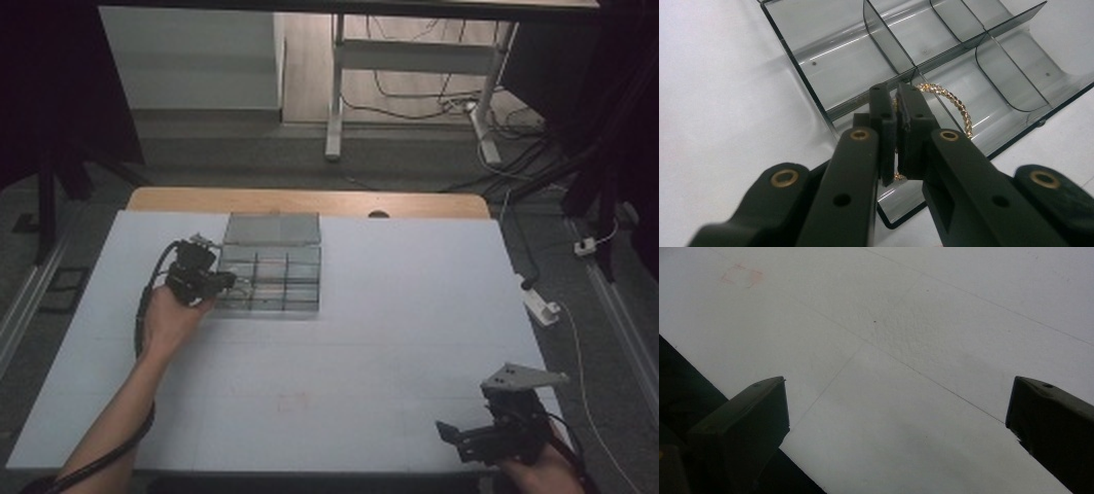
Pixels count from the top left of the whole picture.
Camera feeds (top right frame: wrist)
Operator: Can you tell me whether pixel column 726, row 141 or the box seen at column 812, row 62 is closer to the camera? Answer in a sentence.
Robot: From the camera's viewpoint, the closer of pixel column 726, row 141 and the box seen at column 812, row 62 is pixel column 726, row 141.
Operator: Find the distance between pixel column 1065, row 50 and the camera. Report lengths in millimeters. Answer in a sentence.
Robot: From the viewpoint of this photo, pixel column 1065, row 50 is 178 millimeters away.
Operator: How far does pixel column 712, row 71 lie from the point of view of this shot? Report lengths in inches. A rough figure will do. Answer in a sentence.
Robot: Measured from the camera, pixel column 712, row 71 is 6 inches away.
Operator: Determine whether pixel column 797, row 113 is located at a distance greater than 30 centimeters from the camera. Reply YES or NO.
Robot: NO.
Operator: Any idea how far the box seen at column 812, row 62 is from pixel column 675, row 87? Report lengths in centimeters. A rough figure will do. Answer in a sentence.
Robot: Measured point to point, the box seen at column 812, row 62 and pixel column 675, row 87 are 8 centimeters apart.
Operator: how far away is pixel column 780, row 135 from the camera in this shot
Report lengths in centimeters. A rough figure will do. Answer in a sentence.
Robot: From the lens, pixel column 780, row 135 is about 13 centimeters away.
